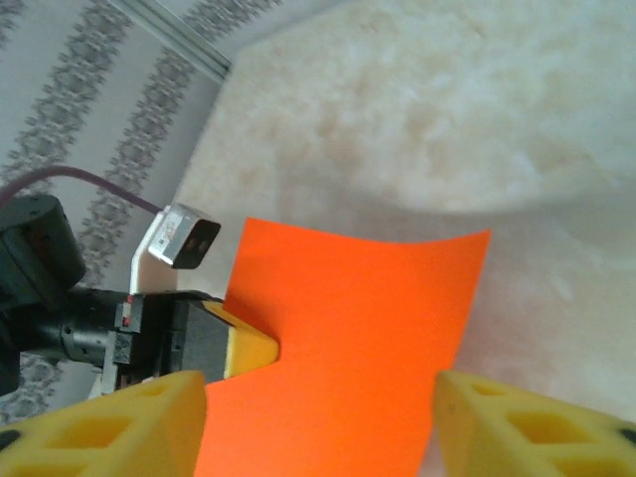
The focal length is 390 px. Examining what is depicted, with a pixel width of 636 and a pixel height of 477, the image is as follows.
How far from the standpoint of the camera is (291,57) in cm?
59.3

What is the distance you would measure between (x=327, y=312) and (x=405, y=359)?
2.34 inches

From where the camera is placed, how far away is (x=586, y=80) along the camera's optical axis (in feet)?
0.896

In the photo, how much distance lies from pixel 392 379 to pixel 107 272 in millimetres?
652

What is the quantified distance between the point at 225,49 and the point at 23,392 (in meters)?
0.713

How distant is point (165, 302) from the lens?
0.268m

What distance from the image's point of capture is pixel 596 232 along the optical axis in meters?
0.236

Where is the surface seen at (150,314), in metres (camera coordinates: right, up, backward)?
(-0.109, -0.047, -0.253)

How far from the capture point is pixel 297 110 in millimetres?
524

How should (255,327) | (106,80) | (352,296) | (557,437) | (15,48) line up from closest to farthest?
(557,437) → (352,296) → (255,327) → (15,48) → (106,80)

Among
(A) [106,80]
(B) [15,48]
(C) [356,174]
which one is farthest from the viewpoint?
(A) [106,80]

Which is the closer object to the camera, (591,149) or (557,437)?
(557,437)

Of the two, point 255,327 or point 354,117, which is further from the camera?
point 354,117

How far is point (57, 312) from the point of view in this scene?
0.919 feet

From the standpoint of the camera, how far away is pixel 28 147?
2.041 feet

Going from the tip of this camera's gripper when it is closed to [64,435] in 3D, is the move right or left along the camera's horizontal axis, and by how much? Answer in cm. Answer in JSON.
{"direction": "left", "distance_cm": 4.4}

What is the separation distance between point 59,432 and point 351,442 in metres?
0.200

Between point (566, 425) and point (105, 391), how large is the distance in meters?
0.253

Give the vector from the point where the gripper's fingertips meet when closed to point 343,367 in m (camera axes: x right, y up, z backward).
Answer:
(0.015, -0.043, -0.153)

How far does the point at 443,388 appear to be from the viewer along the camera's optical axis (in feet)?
0.290

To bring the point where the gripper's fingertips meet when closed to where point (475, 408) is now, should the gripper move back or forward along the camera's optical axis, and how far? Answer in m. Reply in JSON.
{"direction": "back", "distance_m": 0.021}

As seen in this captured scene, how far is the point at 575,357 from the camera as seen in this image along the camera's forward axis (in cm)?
22.1

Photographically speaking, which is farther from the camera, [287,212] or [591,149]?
[287,212]

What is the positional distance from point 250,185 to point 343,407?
365mm

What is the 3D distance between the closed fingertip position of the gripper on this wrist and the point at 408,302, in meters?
0.151

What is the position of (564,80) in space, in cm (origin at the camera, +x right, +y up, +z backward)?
(18.1, 11.9, -28.4)

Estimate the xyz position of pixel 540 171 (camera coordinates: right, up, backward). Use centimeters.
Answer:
(15.6, 5.0, -27.3)
